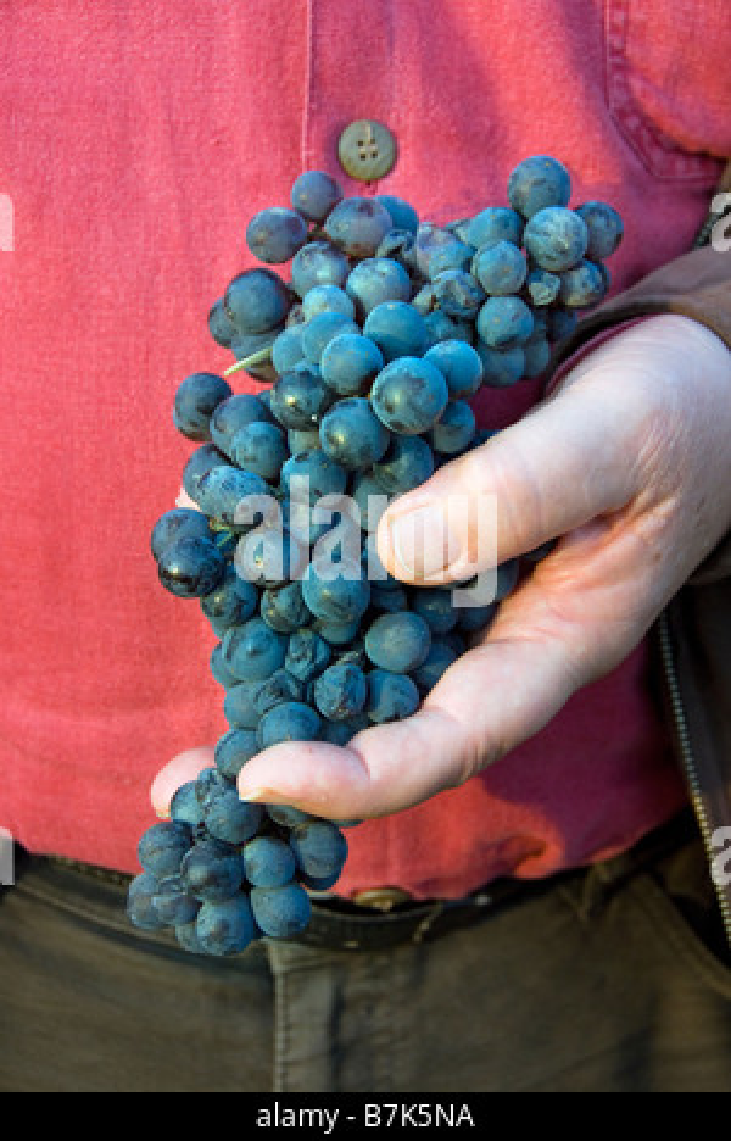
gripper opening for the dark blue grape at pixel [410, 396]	16 mm.
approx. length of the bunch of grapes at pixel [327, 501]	202 mm.
